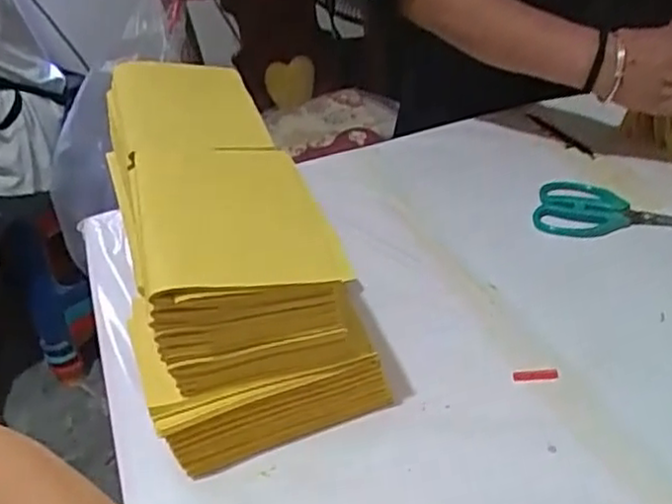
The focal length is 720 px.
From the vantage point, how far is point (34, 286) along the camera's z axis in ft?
5.699

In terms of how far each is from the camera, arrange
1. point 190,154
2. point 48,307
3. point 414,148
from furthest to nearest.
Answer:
point 48,307 > point 414,148 > point 190,154

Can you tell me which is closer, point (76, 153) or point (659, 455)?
point (659, 455)

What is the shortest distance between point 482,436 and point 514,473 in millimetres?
35

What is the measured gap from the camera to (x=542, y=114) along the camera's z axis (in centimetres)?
87.2

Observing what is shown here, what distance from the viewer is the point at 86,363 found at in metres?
1.857

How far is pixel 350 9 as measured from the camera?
165.4cm

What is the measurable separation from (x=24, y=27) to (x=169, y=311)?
3.944 ft

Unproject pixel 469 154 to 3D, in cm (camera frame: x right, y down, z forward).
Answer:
(14.5, -10.6, 78.0)

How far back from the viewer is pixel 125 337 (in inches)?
24.25

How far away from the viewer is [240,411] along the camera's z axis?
1.586 feet

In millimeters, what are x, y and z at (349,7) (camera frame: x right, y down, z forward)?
(30, -560, 1643)

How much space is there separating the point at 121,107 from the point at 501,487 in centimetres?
46.7

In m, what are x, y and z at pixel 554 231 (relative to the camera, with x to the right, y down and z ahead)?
(0.212, -0.020, 0.697)

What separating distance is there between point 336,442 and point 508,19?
1.652ft

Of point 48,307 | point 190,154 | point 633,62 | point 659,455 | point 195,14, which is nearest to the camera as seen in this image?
point 659,455

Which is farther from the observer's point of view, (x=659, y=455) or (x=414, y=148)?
(x=414, y=148)

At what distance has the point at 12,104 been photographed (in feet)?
4.582

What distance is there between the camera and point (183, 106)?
64.6 centimetres

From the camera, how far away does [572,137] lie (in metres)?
0.821

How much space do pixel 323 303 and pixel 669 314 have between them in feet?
1.015

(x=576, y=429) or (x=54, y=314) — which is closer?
(x=576, y=429)

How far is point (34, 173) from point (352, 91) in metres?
0.668
